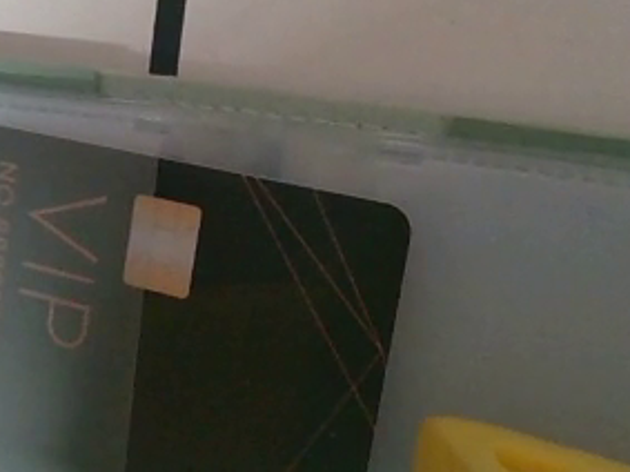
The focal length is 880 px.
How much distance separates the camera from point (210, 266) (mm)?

104 millimeters

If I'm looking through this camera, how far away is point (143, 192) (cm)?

10.5 centimeters

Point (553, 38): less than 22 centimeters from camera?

yes

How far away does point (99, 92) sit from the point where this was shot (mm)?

110 millimeters

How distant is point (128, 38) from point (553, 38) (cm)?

5.2 centimeters

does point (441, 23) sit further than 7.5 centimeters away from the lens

yes

